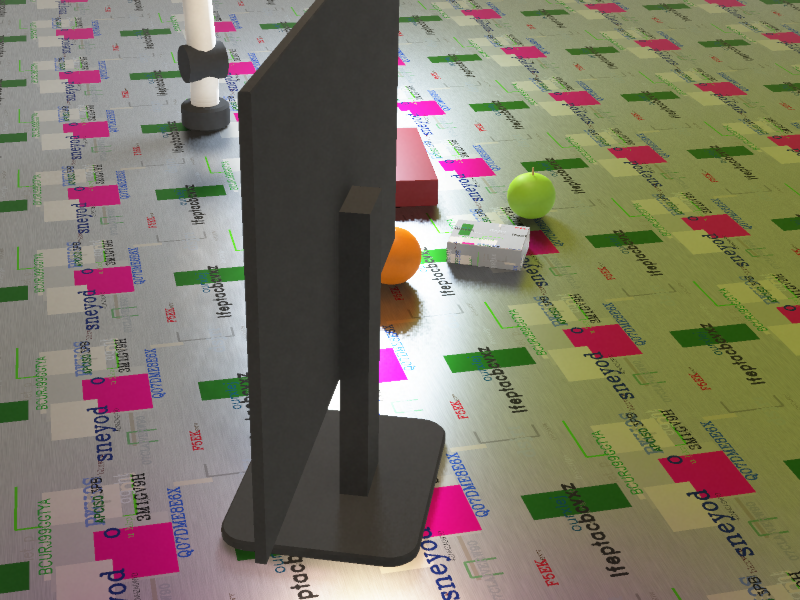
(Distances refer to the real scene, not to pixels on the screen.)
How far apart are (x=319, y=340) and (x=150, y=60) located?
55.66 inches

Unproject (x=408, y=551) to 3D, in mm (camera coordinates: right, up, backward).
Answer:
(7, -208, -1113)

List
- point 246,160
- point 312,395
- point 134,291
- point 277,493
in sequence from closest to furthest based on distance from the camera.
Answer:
point 246,160, point 277,493, point 312,395, point 134,291

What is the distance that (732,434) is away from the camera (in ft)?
4.263

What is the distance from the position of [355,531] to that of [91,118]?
112.5 centimetres

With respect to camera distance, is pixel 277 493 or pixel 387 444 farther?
pixel 387 444

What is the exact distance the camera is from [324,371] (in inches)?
42.02

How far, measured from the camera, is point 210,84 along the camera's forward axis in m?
1.997

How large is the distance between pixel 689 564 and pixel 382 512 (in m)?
0.262

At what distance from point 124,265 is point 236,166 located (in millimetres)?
339

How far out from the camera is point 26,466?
4.032 ft

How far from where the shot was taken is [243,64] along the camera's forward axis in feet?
7.594

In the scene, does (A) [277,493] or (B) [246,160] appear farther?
(A) [277,493]

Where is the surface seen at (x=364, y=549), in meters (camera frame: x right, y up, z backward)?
(-0.029, -0.207, -1.114)

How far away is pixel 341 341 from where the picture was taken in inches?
43.82

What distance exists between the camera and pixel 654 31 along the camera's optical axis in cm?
254.5

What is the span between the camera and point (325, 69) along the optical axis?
0.966 m

